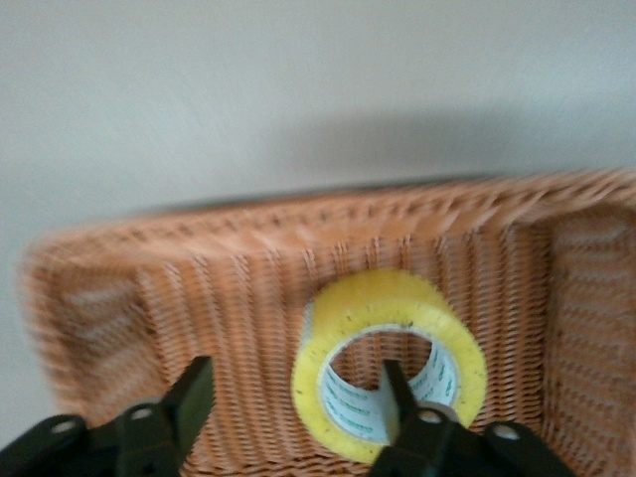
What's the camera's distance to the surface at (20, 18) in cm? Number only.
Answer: 22.3
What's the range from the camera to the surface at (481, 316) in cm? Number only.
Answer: 27.1
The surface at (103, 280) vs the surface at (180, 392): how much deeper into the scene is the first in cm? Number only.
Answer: 10.9
